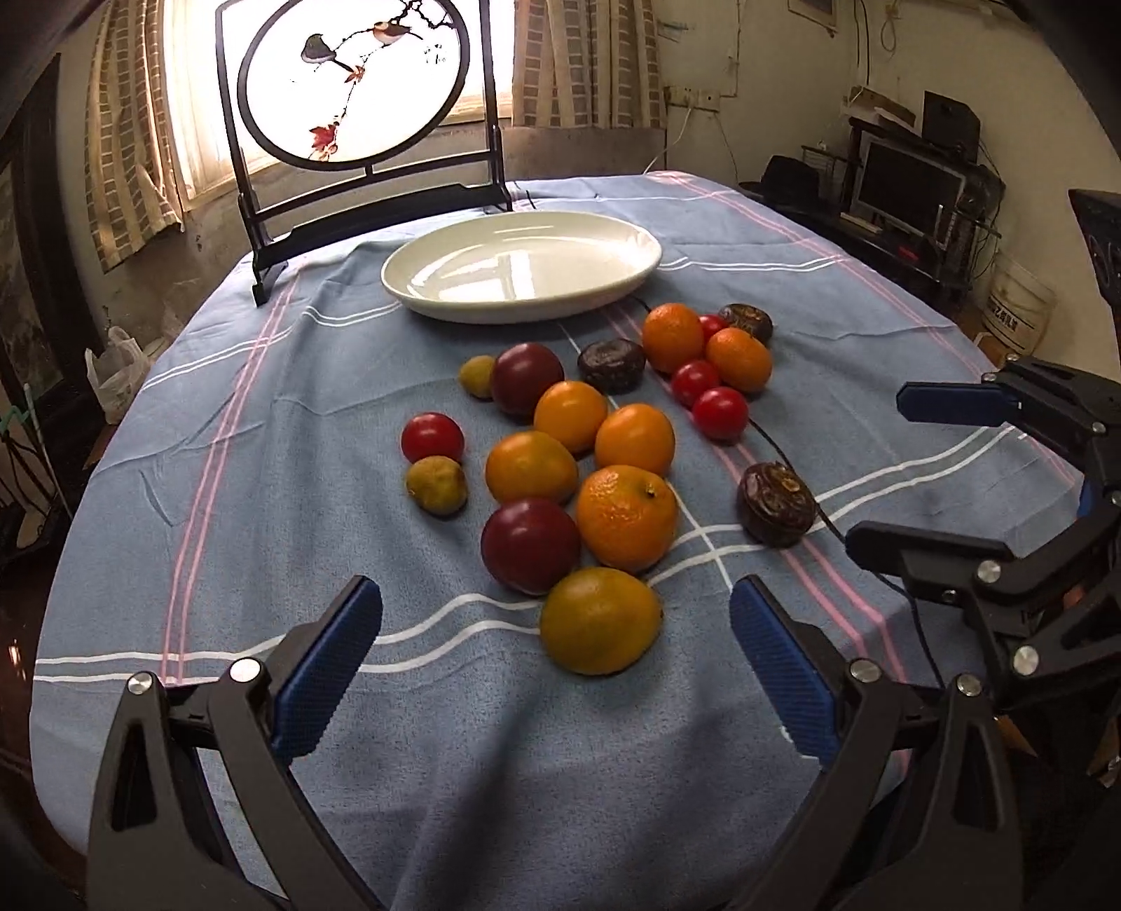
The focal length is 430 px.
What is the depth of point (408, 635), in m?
0.154
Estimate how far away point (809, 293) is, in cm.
36.6
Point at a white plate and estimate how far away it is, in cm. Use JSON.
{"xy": [511, 267], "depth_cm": 38.7}
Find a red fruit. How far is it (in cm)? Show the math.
Position in the image: (429, 434)
Opposite edges: (400, 438), (463, 436)
Span in the image = sqrt((463 - 400)^2 + (438 - 436)^2) = 63 px
Real span ≈ 3.2 cm
Distance from the camera = focal length * real span / span in the image = 430 * 3.2 / 63 = 21.8 cm
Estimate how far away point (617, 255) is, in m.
0.391
